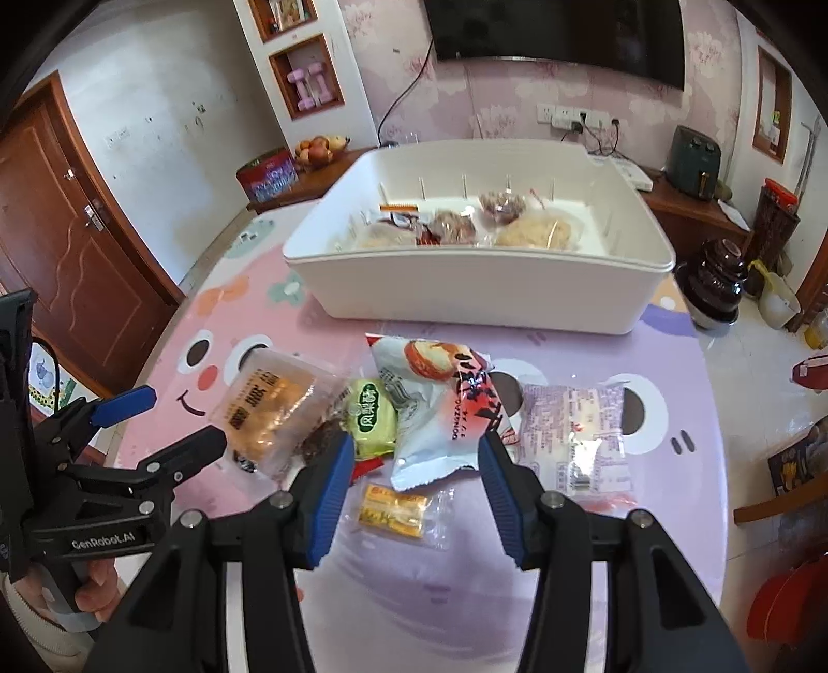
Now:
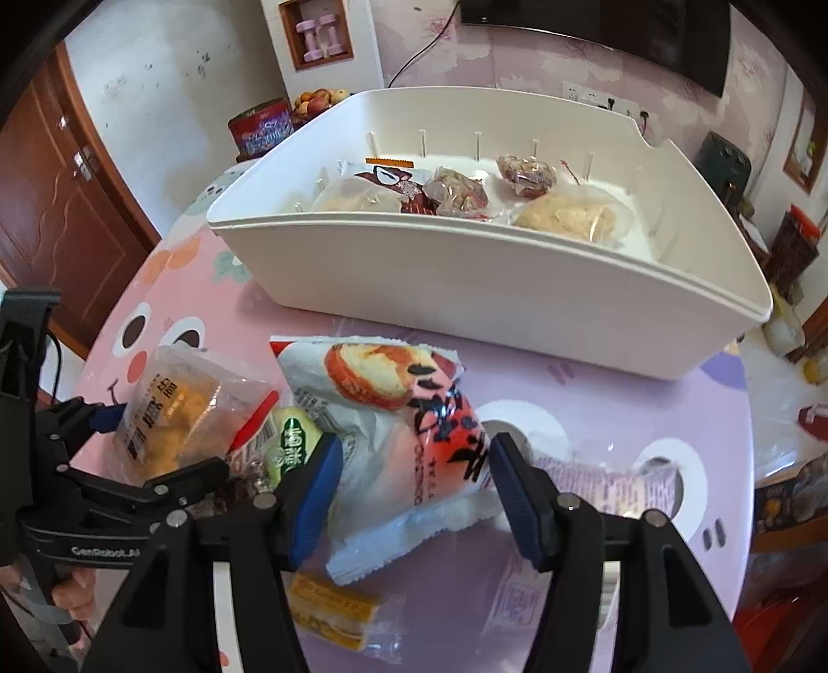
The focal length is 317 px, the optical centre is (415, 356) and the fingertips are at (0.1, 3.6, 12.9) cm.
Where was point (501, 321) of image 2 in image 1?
[489, 307]
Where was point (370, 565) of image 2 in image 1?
[420, 481]
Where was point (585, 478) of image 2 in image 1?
[556, 396]
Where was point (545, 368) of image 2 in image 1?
[525, 336]
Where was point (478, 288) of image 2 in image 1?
[471, 286]
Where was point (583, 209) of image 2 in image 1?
[544, 226]
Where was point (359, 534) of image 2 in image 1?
[415, 458]
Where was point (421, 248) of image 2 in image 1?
[434, 266]
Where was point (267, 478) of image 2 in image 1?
[347, 422]
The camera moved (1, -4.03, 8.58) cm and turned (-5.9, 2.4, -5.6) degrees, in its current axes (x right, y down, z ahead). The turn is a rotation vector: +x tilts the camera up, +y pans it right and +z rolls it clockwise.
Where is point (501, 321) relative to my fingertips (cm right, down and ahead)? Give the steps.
Match in image 1: (489, 307)
Lens distortion: small
Without the rotation = (489, 307) rotated by (5.9, -2.4, 5.6) degrees = (483, 281)
Shift in y = 281 − 321 = -40 px
Pixels from centre = 281 − 356 = -75 px
Depth = (focal length × move down − pixels from centre × move ahead) ÷ shift = (317 × (-4.03) − (-75) × 8.58) ÷ (-40) = (-1277.51 − (-643.5)) ÷ (-40) = -634.01 ÷ (-40) = 15.9 cm
Right of the camera = (x − centre x) × depth ÷ focal length = (501 − 415) × 15.9 ÷ 317 = 4.3 cm
Down from the camera = (y − centre y) × depth ÷ focal length = (321 − 356) × 15.9 ÷ 317 = -1.8 cm
Offset = (right, down, depth) − fingertips = (4.3, -1.8, 15.9) − (0.1, 3.6, 12.9) = (4.2, -5.4, 3.0) cm
Between the fingers? no
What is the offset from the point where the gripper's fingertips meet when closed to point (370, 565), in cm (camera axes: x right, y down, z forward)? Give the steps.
Match in image 1: (420, 481)
Lens distortion: too large to triangulate
Depth by eye ≈ 11.1 cm
Right of the camera ≈ -1.9 cm
Down from the camera ≈ 8.7 cm
Offset = (right, down, depth) − fingertips = (-1.9, 8.7, 11.1) − (0.1, 3.6, 12.9) = (-2.0, 5.1, -1.8) cm
Between the fingers? no
